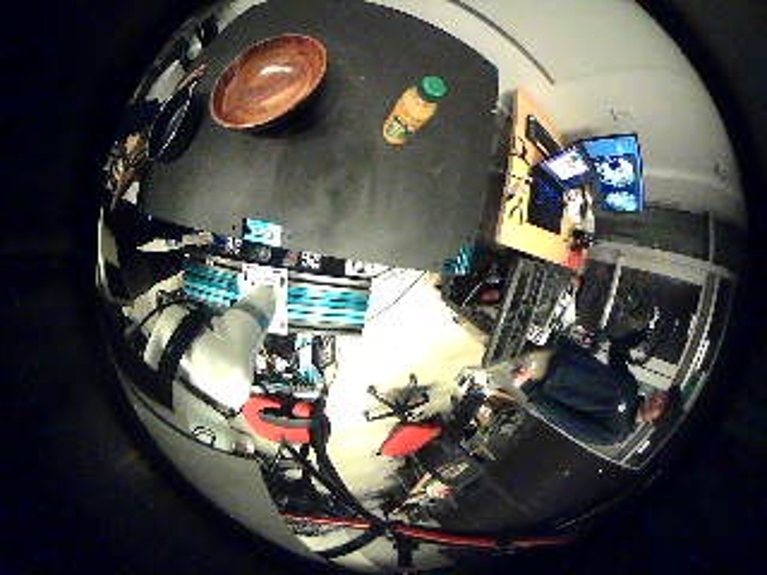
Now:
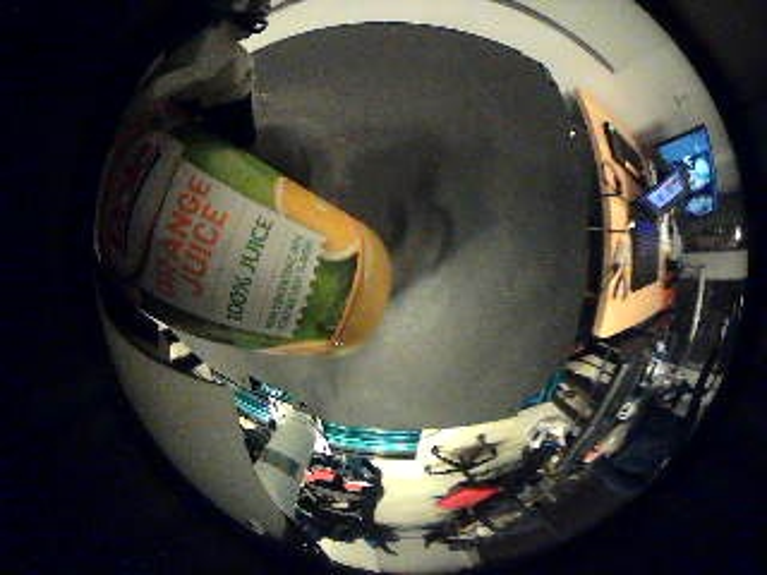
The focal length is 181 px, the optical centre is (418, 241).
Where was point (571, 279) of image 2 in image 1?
[475, 185]
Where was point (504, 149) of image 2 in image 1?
[446, 108]
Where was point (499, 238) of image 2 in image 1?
[434, 147]
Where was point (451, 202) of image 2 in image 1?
hidden
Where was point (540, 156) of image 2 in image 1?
[467, 117]
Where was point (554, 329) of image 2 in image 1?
[463, 210]
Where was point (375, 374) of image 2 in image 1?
[354, 206]
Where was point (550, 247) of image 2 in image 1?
[462, 162]
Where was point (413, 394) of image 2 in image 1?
[375, 224]
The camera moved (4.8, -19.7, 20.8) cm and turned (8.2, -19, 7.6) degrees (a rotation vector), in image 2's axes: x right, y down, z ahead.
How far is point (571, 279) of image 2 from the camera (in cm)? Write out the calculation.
Same point in image 1: (475, 185)
Lens distortion: too large to triangulate
Depth by eye ≈ 25.6 cm
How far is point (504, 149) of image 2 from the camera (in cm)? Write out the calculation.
Same point in image 1: (446, 108)
Lens distortion: too large to triangulate
Depth by eye ≈ 26.6 cm
